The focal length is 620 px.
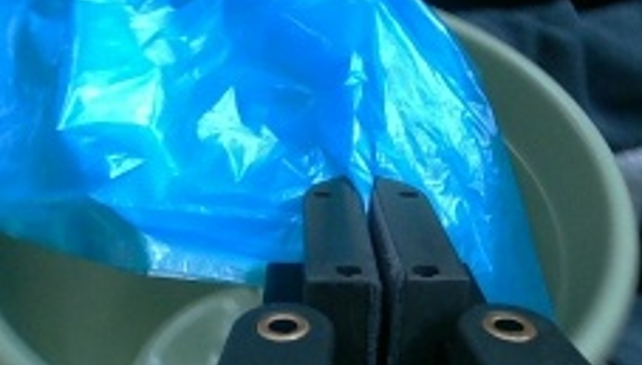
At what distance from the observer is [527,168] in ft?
0.791

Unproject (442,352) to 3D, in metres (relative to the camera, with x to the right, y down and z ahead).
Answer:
(0.016, 0.022, 0.080)

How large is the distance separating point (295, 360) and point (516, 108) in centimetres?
20.4

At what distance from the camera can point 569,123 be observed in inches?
8.95

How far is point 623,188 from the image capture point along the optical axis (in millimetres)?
205

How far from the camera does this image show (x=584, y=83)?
42.6cm

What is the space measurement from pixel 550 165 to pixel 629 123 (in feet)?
0.787

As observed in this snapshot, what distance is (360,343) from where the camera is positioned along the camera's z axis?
8.0cm

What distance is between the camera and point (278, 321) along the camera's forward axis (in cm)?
7.3

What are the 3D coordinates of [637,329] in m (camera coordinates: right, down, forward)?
(0.216, 0.101, 0.421)

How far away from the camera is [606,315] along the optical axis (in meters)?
0.169

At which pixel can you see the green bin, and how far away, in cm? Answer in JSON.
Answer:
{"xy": [567, 196], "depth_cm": 22.3}

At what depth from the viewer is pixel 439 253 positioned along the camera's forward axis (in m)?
0.085

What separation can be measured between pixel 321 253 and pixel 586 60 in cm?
39.5
